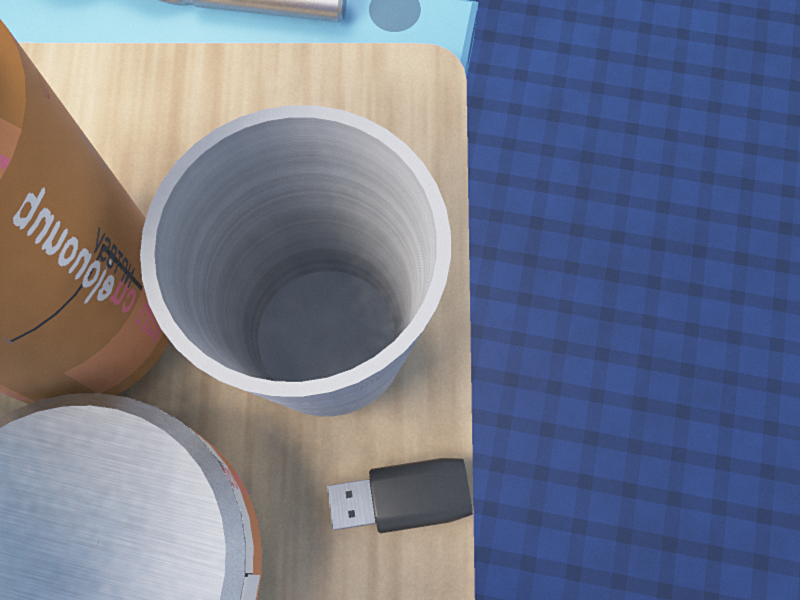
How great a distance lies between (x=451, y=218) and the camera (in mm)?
280

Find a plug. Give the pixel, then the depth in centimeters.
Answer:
(403, 496), 24.6 centimeters

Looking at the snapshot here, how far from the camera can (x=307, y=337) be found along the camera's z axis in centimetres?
26.5

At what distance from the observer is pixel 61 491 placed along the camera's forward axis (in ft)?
0.73

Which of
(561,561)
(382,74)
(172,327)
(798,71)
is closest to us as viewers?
(172,327)

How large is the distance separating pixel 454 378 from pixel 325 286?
0.154 feet

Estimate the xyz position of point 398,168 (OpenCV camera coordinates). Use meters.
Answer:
(0.000, -0.029, 0.202)

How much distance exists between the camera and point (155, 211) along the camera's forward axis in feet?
0.64

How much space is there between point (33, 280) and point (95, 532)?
0.07m

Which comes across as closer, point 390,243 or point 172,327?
point 172,327

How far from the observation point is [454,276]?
0.27 meters

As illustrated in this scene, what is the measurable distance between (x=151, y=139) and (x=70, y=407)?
0.10m

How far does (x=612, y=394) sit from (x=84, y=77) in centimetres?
72.8

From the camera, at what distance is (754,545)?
0.88 meters

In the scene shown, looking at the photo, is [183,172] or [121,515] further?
[121,515]

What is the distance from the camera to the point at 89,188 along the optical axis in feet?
0.63

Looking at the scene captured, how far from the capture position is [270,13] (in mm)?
300

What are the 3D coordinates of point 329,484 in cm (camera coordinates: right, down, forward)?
(-2.0, 5.2, 25.6)
